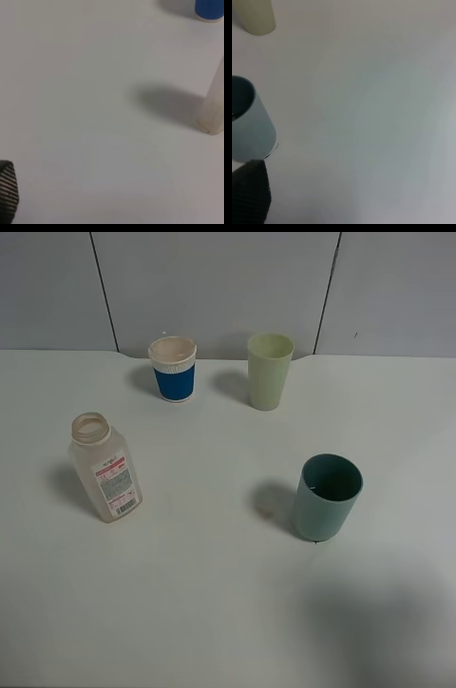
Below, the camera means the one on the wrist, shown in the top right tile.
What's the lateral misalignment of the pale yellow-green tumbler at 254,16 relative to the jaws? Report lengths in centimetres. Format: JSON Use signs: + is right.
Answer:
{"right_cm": -17.1}
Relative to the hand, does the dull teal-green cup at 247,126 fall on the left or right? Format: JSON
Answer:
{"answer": "left"}
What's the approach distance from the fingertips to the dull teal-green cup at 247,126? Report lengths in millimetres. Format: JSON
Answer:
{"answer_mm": 132}
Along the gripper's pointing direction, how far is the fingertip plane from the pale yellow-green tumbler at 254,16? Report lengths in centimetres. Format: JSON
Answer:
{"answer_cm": 33.2}
